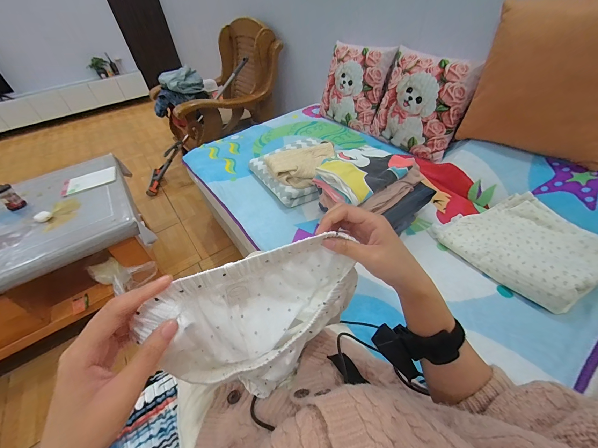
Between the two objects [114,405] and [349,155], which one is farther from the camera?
[349,155]

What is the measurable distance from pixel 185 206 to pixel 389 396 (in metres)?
1.689

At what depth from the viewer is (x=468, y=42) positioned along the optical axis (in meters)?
0.800

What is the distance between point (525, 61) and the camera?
0.733 m

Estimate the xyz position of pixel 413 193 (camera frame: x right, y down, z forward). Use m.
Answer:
(0.342, -0.092, 0.771)

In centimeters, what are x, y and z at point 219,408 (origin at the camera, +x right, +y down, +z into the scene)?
(-12.2, 28.2, 39.5)

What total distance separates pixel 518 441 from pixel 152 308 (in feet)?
1.003

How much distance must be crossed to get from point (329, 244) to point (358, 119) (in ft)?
3.608

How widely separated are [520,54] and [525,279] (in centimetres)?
64.2

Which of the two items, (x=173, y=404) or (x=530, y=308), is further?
(x=530, y=308)

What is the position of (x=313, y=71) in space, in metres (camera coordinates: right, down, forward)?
(0.091, -0.983, 1.665)

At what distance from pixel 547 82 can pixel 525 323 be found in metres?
0.643

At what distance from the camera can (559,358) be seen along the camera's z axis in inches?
19.83

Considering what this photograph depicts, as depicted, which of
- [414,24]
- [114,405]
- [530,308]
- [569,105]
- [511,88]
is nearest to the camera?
[114,405]

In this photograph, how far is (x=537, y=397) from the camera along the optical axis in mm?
260

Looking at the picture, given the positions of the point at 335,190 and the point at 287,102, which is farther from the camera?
the point at 287,102

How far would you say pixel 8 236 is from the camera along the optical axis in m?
0.924

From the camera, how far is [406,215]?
2.487 ft

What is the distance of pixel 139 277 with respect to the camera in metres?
1.045

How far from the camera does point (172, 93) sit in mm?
1745

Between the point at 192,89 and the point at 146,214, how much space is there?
2.980ft

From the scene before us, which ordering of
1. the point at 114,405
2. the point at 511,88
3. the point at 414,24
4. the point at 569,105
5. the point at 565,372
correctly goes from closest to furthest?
the point at 114,405, the point at 565,372, the point at 569,105, the point at 511,88, the point at 414,24

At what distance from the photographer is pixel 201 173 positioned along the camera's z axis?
1175 mm
